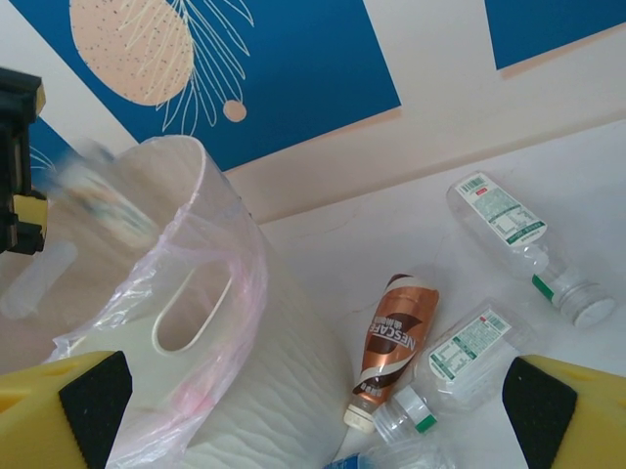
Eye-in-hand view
**Question:** In order to align with the NESCAFE bottle seen at (x=396, y=342), should the arm translate left or right? Tell me briefly.
**Answer:** To reach the NESCAFE bottle seen at (x=396, y=342), the hand has to go right.

**Question:** I want to know how far the NESCAFE bottle seen at (x=396, y=342) is from the camera. Give it in metres. Tell me briefly.
**Answer:** Looking through the camera, the NESCAFE bottle seen at (x=396, y=342) is about 0.384 m away.

